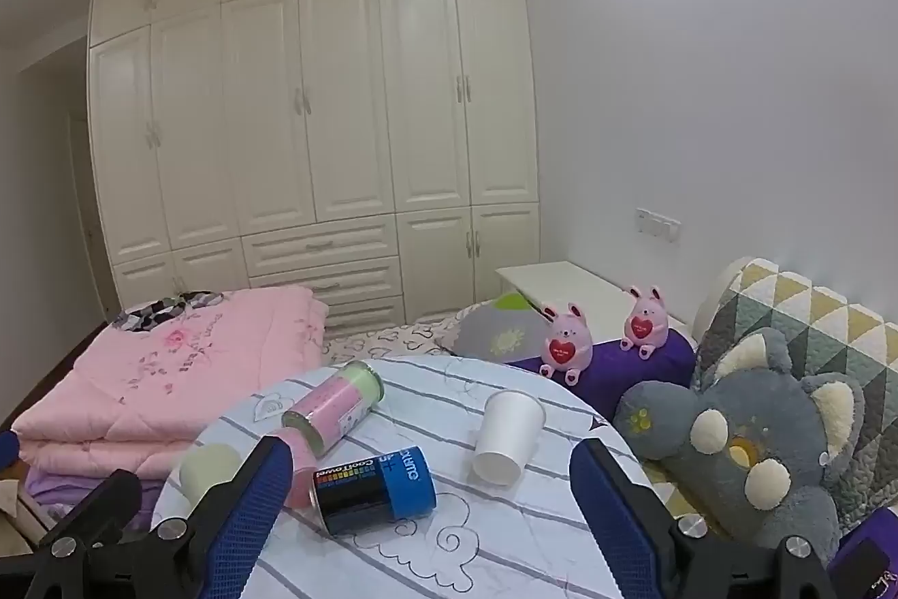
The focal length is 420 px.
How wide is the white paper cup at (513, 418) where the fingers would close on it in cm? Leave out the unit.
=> 6.1
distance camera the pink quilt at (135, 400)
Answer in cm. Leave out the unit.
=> 87.2
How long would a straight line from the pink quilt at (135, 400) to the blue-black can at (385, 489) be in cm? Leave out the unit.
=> 87.5
